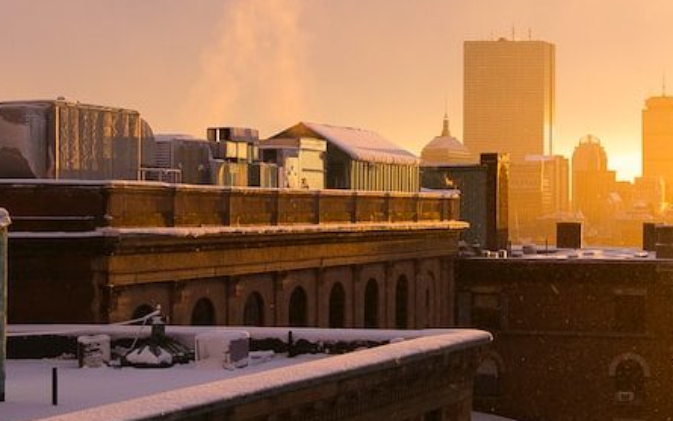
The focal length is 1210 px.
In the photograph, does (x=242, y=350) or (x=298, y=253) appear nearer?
(x=242, y=350)

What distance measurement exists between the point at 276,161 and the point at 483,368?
665 inches

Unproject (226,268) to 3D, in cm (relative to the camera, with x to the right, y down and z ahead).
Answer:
(-335, 177, 3698)

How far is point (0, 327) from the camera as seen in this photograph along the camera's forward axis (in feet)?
62.4

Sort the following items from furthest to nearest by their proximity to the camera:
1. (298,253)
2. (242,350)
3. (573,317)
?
(573,317) → (298,253) → (242,350)

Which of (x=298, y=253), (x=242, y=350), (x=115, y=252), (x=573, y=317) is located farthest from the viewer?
(x=573, y=317)

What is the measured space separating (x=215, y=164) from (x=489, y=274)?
19112 mm

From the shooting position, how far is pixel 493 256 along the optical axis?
59017 mm

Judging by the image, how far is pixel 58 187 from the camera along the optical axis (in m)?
31.9

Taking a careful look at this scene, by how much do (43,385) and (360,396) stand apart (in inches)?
223

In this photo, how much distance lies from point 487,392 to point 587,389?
15.4 ft

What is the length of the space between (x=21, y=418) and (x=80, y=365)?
19.8 ft

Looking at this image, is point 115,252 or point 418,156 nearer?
point 115,252

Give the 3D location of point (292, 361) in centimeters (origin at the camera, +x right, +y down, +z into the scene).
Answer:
(-86, 297, 2406)

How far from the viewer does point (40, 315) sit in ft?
104

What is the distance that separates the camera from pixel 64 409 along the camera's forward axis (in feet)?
59.4

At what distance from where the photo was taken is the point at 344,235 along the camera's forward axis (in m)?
44.8

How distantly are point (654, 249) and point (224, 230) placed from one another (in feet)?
101

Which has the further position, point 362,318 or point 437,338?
point 362,318

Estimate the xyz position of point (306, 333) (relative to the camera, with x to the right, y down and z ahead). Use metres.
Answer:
(-0.63, 2.56, 25.34)

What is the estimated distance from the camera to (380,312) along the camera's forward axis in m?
48.1

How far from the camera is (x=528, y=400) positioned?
56.8m

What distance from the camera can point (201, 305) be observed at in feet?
119
